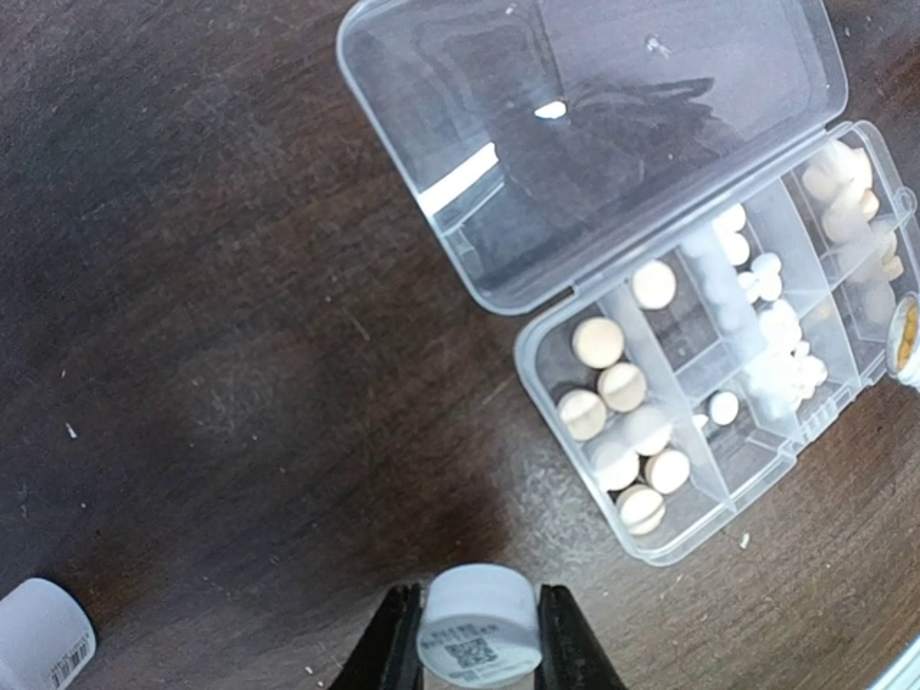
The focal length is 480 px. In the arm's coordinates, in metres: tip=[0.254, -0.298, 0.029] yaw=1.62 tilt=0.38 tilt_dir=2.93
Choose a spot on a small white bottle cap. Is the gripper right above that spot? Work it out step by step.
Small white bottle cap: at (477, 640)
Where the gripper would land: (477, 610)
Error right in the picture ≈ -0.001 m
Error up in the picture ≈ 0.003 m
Picture right, in the arm's axes = (cos(yaw), sin(yaw)) = (cos(1.62), sin(1.62)) = (-0.049, 0.999)
Picture up, in the arm's axes = (-sin(yaw), cos(yaw)) = (-0.999, -0.049)
Move = error right * picture right + error up * picture up = -0.001 * (-0.049, 0.999) + 0.003 * (-0.999, -0.049) = (-0.003, -0.001) m
New position = tip + move = (0.254, -0.298) + (-0.003, -0.001) = (0.251, -0.299) m
Length of the move = sqrt((-0.003)^2 + (-0.001)^2) = 0.003 m
Lined up (within 0.02 m)? 0.003 < 0.02, so yes
